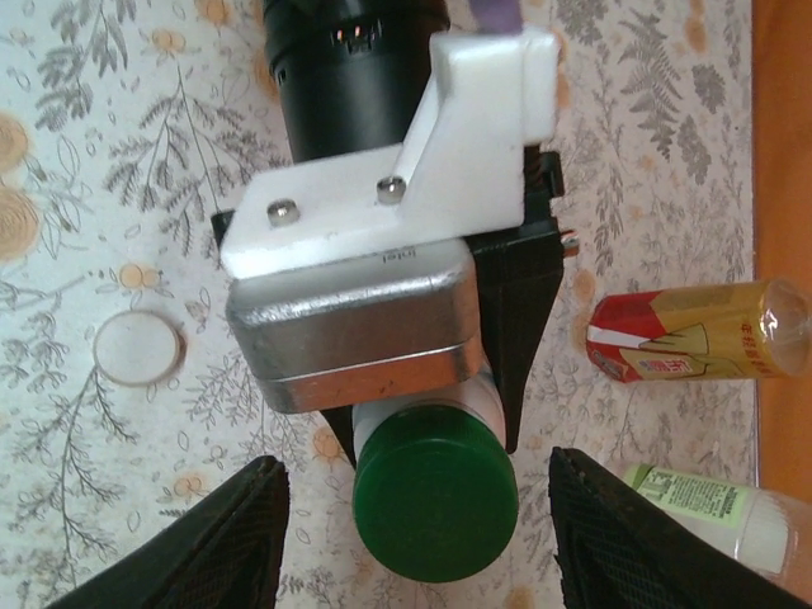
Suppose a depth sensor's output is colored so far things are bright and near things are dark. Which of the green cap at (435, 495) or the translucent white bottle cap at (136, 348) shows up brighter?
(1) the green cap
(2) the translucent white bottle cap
2
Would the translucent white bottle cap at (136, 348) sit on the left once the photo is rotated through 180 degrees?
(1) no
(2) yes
1
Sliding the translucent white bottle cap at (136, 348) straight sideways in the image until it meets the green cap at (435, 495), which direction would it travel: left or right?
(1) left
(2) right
2
